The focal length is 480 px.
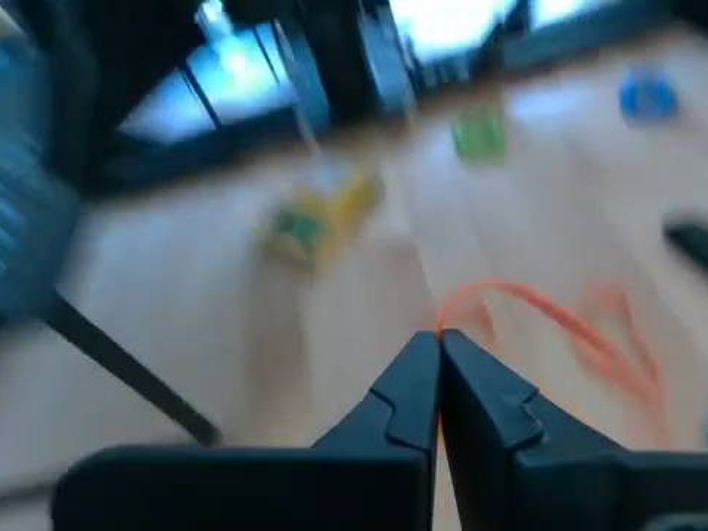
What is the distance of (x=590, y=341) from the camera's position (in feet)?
0.928

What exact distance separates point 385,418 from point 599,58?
1.776ft

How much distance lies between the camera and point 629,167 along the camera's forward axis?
36.8cm

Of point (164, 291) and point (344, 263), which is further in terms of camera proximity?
point (164, 291)

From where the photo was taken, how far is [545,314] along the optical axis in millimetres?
304

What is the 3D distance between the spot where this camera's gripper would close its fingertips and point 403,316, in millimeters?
231

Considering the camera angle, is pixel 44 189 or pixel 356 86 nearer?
pixel 44 189

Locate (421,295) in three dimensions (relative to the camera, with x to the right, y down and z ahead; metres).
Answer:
(0.049, 0.022, 0.345)

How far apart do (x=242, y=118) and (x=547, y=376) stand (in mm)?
441

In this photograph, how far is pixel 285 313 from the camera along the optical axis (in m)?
0.372

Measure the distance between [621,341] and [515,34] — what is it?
376mm

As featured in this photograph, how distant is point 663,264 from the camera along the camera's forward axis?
30.2 cm

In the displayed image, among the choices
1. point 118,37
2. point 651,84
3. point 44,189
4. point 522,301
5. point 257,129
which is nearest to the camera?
point 118,37

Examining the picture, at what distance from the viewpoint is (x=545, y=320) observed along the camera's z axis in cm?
30.2

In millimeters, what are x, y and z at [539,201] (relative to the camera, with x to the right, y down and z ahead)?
(149, -51, 373)

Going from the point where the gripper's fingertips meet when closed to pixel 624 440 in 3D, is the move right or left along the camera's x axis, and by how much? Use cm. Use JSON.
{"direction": "right", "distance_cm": 12.5}

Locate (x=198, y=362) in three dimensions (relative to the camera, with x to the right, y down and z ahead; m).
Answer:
(-0.116, 0.073, 0.366)

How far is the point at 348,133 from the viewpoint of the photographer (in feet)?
1.693

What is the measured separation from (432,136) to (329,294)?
0.674 ft

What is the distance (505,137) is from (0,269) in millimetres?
387

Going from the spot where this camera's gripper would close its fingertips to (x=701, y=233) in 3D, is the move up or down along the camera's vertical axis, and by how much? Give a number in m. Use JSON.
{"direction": "up", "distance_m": 0.041}

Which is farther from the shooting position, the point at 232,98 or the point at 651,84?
the point at 232,98

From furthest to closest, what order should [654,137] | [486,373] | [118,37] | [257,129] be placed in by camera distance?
[257,129]
[654,137]
[118,37]
[486,373]

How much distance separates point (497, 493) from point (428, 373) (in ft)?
0.075

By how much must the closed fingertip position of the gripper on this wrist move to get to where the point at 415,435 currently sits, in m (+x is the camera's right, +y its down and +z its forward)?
(-0.011, 0.002, -0.047)

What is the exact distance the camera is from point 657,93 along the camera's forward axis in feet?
1.346

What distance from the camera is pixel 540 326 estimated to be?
0.982 feet
